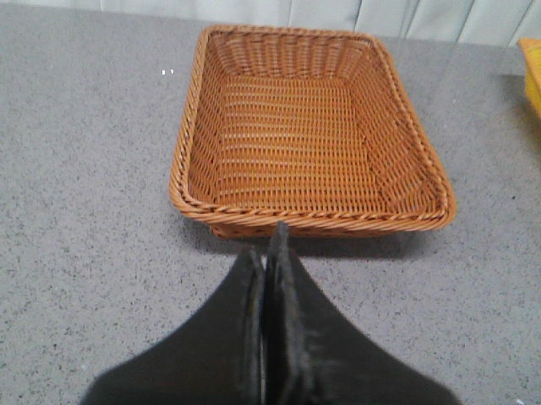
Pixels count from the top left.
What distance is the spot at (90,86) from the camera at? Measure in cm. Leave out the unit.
54.3
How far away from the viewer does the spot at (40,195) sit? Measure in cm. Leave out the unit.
40.6
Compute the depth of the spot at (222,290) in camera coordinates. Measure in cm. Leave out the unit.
9.4
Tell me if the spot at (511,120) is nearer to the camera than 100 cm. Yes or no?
Yes
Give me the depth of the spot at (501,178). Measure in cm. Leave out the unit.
48.2
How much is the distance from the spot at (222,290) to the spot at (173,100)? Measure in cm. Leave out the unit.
47.5
